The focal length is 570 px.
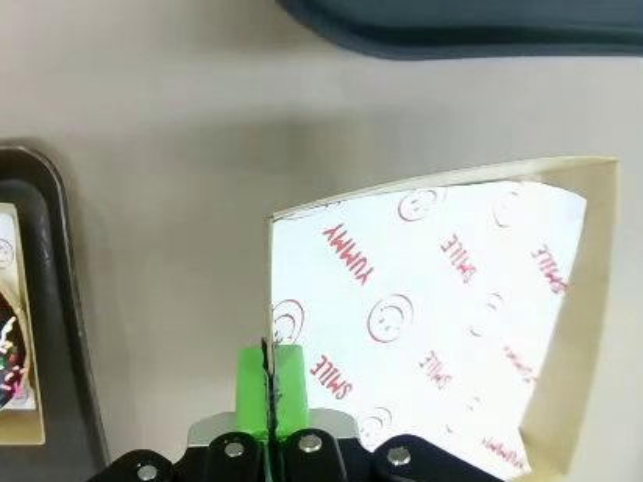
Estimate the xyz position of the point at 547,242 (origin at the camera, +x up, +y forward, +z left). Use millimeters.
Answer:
(-1, 176, -74)

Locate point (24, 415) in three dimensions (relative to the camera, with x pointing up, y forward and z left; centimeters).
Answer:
(-10.6, 28.9, 17.1)

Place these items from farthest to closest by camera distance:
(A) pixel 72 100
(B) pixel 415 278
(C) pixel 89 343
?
(C) pixel 89 343 → (A) pixel 72 100 → (B) pixel 415 278

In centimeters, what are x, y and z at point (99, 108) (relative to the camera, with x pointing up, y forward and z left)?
(7.6, 30.0, 12.7)

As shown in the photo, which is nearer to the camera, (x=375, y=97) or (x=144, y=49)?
(x=144, y=49)

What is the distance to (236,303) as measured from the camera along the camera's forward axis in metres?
0.334

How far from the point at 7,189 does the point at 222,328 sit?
0.504 feet

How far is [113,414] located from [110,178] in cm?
15.0

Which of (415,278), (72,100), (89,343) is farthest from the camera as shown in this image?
(89,343)

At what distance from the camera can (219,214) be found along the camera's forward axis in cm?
32.4

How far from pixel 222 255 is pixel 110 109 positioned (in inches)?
4.23

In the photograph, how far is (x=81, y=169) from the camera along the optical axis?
304mm

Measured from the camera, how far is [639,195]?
1.256 ft

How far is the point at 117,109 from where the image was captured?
11.91 inches

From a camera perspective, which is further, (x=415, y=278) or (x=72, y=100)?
(x=72, y=100)

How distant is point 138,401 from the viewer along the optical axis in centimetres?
33.3

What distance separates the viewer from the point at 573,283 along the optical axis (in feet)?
0.606

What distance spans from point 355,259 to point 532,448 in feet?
0.417

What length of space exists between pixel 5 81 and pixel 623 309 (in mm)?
459

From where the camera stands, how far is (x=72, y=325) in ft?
1.022

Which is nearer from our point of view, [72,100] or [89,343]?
[72,100]

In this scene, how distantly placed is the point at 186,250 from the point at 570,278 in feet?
0.711

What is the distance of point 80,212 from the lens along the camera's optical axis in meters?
0.308
